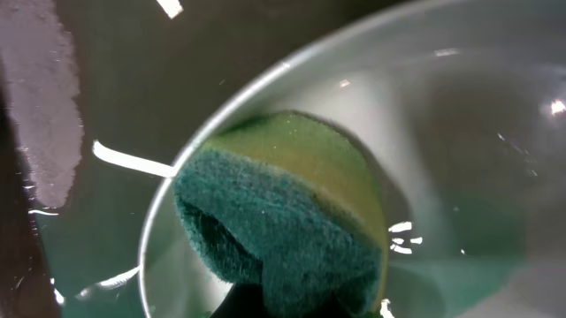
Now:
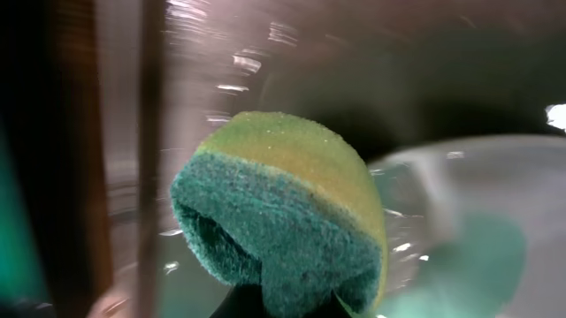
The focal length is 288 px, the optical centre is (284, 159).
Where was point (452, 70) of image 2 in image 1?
out of view
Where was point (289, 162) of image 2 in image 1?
moved
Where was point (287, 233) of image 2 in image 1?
moved
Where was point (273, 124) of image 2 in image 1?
moved
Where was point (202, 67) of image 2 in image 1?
out of view
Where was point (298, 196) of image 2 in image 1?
moved
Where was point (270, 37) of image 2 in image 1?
out of view
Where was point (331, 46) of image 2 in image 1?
out of view
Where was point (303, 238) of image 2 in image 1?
moved
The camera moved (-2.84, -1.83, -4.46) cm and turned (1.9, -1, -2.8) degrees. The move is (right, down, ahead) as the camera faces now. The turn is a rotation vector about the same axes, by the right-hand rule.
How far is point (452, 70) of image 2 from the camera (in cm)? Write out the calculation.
Same point in image 1: out of view, so can't triangulate
Estimated depth: about 10.2 cm
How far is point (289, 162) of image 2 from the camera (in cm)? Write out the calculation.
Same point in image 1: it moved, so can't triangulate
Estimated depth: about 7.3 cm
